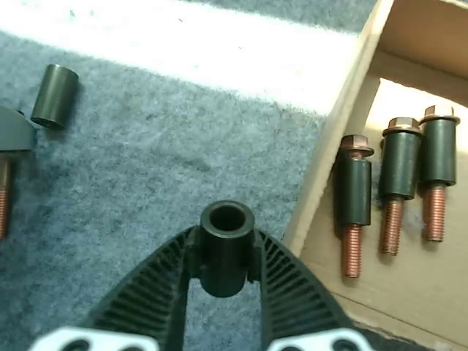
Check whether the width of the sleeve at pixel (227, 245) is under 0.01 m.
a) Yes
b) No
b
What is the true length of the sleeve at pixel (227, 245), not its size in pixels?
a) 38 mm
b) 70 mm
a
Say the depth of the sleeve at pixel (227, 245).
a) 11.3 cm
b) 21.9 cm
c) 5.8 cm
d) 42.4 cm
a
